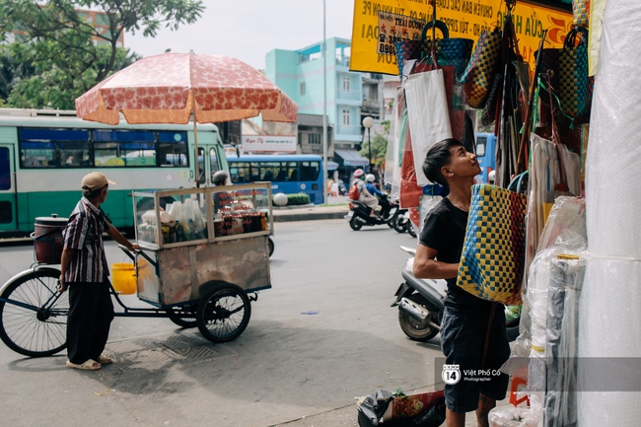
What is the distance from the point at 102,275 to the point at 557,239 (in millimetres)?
3560

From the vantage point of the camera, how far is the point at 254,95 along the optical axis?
5.30 meters

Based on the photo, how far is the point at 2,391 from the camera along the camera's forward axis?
13.4ft

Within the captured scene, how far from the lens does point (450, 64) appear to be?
11.2 ft

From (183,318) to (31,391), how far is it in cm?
152

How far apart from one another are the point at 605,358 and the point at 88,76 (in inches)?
791

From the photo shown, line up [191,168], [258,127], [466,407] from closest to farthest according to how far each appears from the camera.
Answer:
[466,407] < [191,168] < [258,127]

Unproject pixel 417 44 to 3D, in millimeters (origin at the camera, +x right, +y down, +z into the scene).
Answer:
(591, -1026, 3502)

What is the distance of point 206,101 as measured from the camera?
512 centimetres

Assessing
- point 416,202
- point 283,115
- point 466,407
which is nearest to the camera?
point 466,407

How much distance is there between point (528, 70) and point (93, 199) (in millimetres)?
3333

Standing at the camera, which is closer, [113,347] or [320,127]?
[113,347]

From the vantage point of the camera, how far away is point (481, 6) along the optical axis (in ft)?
14.3

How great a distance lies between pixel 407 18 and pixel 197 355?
3.19 metres

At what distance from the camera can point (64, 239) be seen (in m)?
4.45

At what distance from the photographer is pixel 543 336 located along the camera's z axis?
2.05 metres

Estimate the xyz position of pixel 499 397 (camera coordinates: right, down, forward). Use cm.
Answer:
(84, 87, 271)

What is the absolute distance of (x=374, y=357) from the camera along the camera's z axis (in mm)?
4766

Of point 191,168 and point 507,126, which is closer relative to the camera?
point 507,126

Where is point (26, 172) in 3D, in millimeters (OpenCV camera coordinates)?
(-6501, -915, 12711)

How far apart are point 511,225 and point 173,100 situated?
357cm

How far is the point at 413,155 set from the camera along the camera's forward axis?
11.4 feet

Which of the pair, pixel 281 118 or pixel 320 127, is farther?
pixel 320 127
